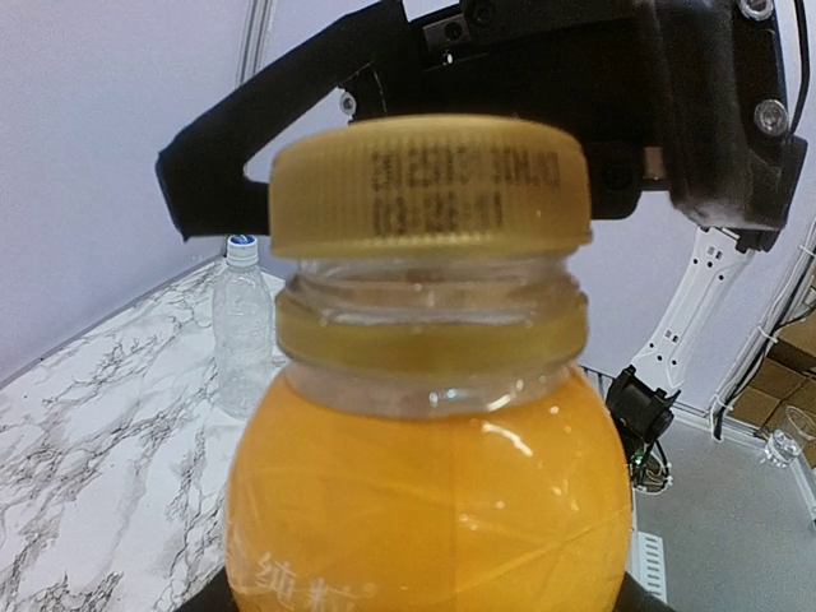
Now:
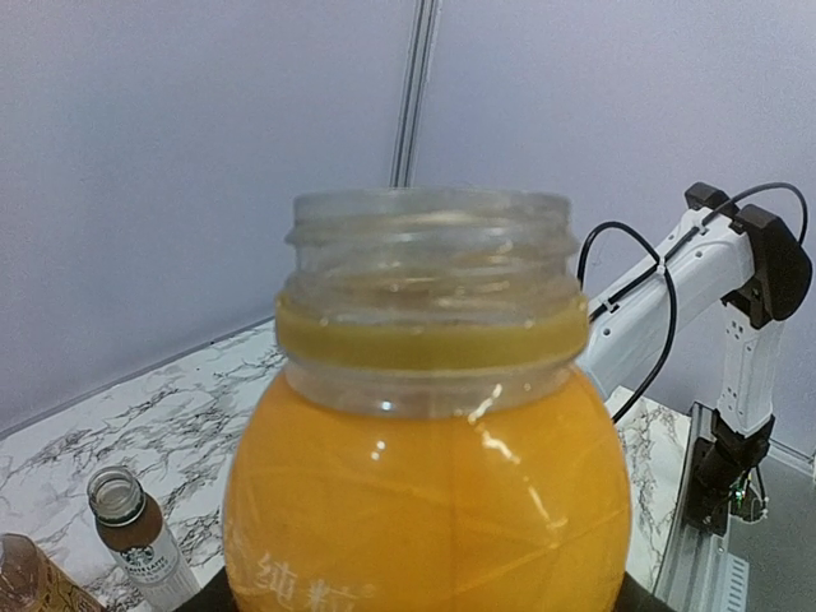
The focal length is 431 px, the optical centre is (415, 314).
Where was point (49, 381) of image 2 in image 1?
out of view
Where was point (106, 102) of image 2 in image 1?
out of view
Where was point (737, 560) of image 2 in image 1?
[649, 537]
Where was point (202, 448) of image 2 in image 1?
[38, 498]
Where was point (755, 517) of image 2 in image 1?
[661, 486]
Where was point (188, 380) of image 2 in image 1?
[16, 412]
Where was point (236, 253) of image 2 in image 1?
[53, 250]
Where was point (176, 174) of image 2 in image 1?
out of view
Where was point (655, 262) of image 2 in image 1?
moved
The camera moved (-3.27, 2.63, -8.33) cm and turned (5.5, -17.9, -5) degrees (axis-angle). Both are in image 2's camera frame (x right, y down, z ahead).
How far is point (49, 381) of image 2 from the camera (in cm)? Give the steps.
Same point in image 1: out of view, so can't triangulate
Estimated depth ≈ 44.7 cm
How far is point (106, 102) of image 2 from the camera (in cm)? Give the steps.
Same point in image 1: out of view, so can't triangulate
Estimated depth ≈ 39.4 cm
